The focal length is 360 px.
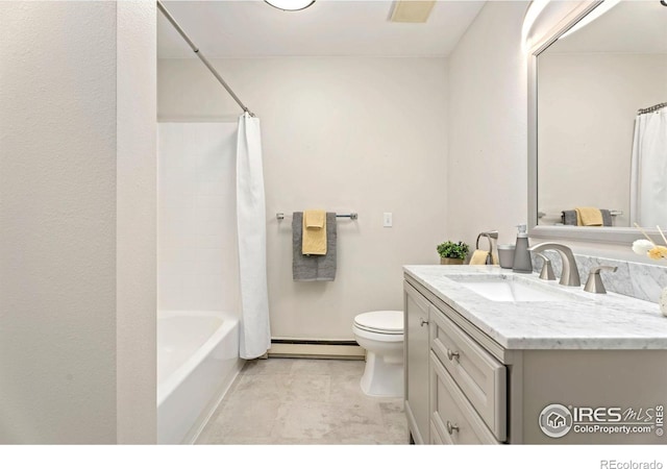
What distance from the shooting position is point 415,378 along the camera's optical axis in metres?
1.46

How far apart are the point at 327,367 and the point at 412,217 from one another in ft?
4.12

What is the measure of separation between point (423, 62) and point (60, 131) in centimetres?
246

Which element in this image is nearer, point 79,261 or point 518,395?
point 518,395

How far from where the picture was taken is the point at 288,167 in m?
2.68

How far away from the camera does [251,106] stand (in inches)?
106

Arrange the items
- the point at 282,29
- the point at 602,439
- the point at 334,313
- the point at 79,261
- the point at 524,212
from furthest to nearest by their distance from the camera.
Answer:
the point at 334,313 > the point at 282,29 > the point at 524,212 > the point at 79,261 > the point at 602,439

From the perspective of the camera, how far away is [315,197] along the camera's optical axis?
106 inches

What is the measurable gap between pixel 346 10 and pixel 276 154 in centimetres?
106

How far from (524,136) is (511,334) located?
127 cm

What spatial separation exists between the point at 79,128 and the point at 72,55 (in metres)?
0.18

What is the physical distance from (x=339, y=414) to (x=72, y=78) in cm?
182

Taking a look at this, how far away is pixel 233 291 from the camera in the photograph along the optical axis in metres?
2.56

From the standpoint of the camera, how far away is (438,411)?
1.13 meters

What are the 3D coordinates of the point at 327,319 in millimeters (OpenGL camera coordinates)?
(-43, -643, -2701)

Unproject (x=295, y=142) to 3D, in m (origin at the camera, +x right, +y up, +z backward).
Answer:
(-0.28, 0.69, -2.67)

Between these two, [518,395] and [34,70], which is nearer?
[518,395]

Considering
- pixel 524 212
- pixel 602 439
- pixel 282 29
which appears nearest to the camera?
pixel 602 439

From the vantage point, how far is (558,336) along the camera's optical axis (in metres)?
0.68

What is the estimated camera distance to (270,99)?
8.77 ft

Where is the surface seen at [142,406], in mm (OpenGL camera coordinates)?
(-511, -461, -954)

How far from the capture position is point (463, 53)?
2.37 meters

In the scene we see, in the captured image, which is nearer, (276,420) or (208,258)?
(276,420)
